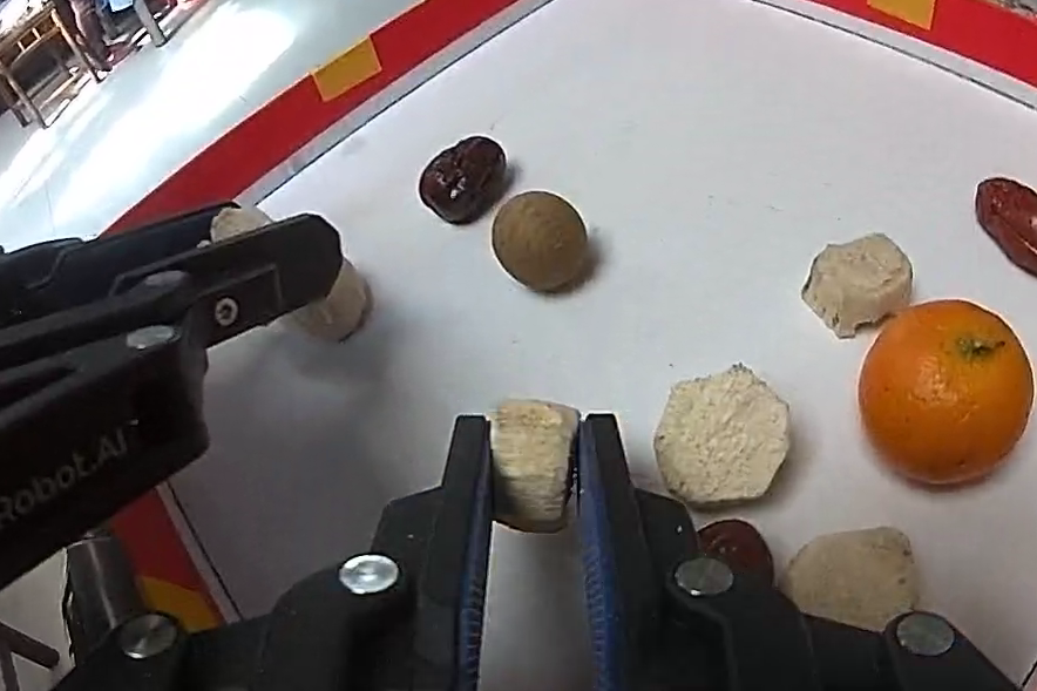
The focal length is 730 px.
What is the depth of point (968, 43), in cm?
18.9
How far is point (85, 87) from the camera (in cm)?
294.3
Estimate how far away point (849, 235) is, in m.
0.168
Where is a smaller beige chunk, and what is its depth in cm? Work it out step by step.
Location: (534, 463)
Opposite edges: (533, 400), (533, 532)
Size in pixels = 532 - 400 = 132 px
True size ≈ 2.2 cm
Depth = focal length × true size / size in pixels = 730 × 2.2 / 132 = 12.2 cm
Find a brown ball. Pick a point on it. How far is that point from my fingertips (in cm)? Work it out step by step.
Where the fingertips would meet: pixel (534, 458), depth ≈ 12.9 cm
Brown ball: pixel (537, 241), depth ≈ 16.6 cm
Forward = object depth - fingertip depth = 16.6 - 12.9 = 3.7 cm
Right of the fingertips ≈ 0.1 cm
Down from the fingertips ≈ -4.1 cm
Distance = √(forward² + right² + down²) = √(3.7² + 0.1² + (-4.1)²) = 5.5 cm
